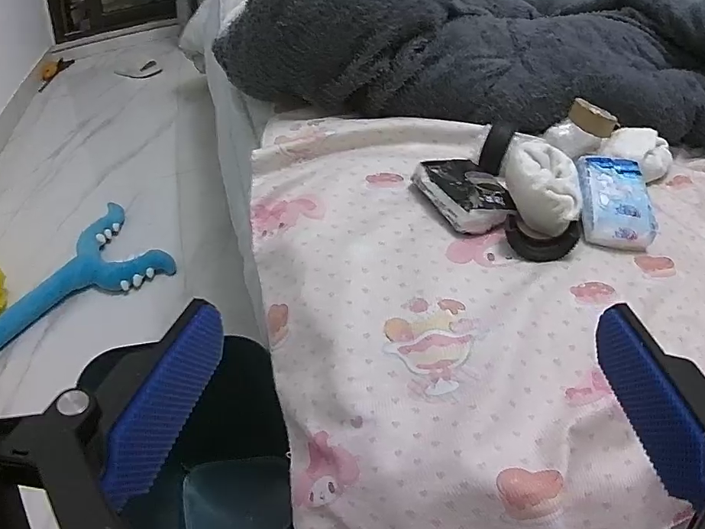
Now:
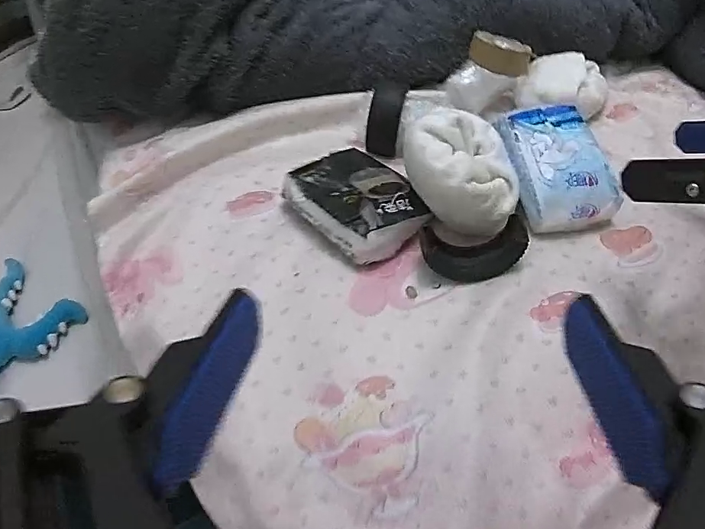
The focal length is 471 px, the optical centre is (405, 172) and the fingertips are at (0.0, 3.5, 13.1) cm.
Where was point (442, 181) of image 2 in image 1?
[528, 185]
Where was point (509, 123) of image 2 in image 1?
[585, 163]
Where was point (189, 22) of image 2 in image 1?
[364, 40]
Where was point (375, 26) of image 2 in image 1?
[502, 78]
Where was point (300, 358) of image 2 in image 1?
[402, 279]
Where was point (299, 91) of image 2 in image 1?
[435, 113]
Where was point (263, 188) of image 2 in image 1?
[396, 172]
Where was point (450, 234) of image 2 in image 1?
[527, 228]
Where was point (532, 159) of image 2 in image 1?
[596, 189]
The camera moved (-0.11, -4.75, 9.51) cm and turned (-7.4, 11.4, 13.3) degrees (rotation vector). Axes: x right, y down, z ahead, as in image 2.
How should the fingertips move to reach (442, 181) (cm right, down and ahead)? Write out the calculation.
Same point in image 1: (528, 185)
Lens distortion: small
Without the rotation = (528, 185) rotated by (7.4, -11.4, -13.3) degrees = (426, 108)
Shift in y = 108 − 181 = -73 px
Pixels from centre = 108 − 172 = -64 px
Depth = (focal length × move down − pixels from centre × move ahead) ÷ shift = (471 × (-4.75) − (-64) × 9.51) ÷ (-73) = (-2237.25 − (-608.64)) ÷ (-73) = -1628.61 ÷ (-73) = 22.3 cm
Right of the camera = (x − centre x) × depth ÷ focal length = (442 − 405) × 22.3 ÷ 471 = 1.8 cm
Down from the camera = (y − centre y) × depth ÷ focal length = (181 − 172) × 22.3 ÷ 471 = 0.4 cm
Offset = (right, down, depth) − fingertips = (1.8, 0.4, 22.3) − (0.0, 3.5, 13.1) = (1.8, -3.1, 9.2) cm
Would closing now pinch that exact spot? no
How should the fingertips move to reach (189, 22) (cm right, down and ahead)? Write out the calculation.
Same point in image 1: (364, 40)
Lens distortion: too large to triangulate
Estimated depth ≈ 28.4 cm
Right of the camera ≈ -14.7 cm
Down from the camera ≈ -10.2 cm
Offset = (right, down, depth) − fingertips = (-14.7, -10.2, 28.4) − (0.0, 3.5, 13.1) = (-14.7, -13.7, 15.3) cm
Would closing now pinch that exact spot? no
